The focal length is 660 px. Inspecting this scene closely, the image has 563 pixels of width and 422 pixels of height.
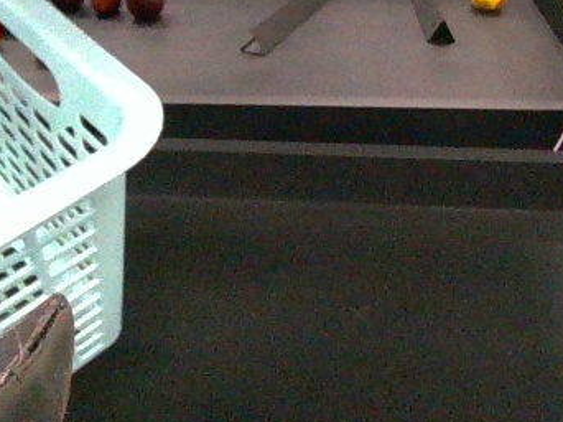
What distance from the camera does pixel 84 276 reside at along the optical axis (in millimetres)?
375

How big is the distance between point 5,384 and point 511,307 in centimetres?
63.8

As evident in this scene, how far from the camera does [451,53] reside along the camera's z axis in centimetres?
110.2

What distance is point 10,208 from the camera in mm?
266

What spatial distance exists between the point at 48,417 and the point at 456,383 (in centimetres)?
54.1

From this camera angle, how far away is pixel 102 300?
426 mm

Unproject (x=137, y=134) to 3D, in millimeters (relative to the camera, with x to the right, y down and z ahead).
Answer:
(-65, -35, 296)

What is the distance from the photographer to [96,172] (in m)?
0.28

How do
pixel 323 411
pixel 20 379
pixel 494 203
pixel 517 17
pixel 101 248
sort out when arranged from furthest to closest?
pixel 517 17, pixel 494 203, pixel 323 411, pixel 101 248, pixel 20 379

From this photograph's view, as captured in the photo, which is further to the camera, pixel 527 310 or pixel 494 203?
pixel 494 203

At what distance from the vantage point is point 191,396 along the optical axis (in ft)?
1.90

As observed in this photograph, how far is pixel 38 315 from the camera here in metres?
0.09

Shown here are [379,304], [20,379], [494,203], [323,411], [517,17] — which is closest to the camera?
[20,379]

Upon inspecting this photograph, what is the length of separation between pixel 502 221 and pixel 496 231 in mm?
21

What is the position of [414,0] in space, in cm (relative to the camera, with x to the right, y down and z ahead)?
(26.7, -42.4, 129.7)

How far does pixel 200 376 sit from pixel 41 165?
0.26 meters

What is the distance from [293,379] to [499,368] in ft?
0.61

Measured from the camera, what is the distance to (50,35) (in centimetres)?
33.1

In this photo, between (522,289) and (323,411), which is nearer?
(323,411)

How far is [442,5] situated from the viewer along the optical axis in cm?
128.7

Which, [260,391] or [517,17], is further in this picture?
[517,17]

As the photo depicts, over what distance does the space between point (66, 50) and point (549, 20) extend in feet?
3.55

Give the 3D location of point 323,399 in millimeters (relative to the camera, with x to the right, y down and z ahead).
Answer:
(37, 163, 576)
